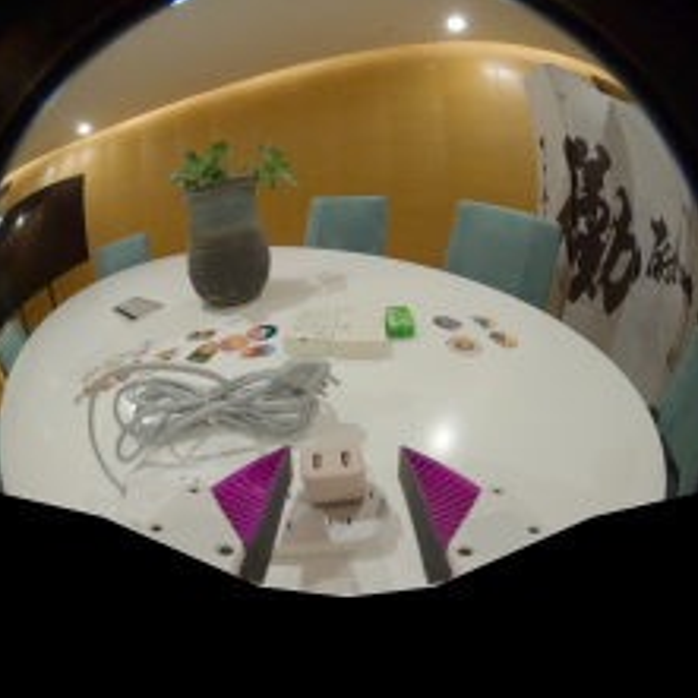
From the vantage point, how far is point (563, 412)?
269 millimetres

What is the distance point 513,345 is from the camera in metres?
0.408

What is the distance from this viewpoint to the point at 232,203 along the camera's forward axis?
464 millimetres

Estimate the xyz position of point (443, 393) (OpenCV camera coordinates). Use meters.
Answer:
(0.116, 0.054, 0.323)

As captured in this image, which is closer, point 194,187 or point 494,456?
point 494,456

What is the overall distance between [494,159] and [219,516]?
2482 millimetres

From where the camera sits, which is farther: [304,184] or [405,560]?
[304,184]

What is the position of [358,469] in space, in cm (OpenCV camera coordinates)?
(0.6, 7.2, 15.5)

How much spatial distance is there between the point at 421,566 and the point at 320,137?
9.830ft

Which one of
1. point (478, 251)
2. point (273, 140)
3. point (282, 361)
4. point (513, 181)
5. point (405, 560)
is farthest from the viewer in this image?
point (273, 140)

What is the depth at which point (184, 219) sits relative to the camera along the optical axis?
2.465 meters

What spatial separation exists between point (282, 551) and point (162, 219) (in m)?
3.448

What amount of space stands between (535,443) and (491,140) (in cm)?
236.2

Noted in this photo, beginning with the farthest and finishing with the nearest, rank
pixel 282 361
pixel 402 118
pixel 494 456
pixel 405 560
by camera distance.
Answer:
pixel 402 118 > pixel 282 361 > pixel 494 456 > pixel 405 560

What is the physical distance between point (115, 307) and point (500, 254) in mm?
1411

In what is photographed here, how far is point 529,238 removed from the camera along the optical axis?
792 mm

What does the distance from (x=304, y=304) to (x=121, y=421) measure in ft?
1.389

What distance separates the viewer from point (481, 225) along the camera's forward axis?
3.115 feet

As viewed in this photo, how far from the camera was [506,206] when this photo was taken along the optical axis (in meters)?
1.726

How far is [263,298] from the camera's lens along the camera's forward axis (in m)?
0.614

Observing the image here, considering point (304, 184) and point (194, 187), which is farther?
point (304, 184)

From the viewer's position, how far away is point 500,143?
1453 mm

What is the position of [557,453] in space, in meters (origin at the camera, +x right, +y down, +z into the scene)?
(0.228, 0.115, 0.219)
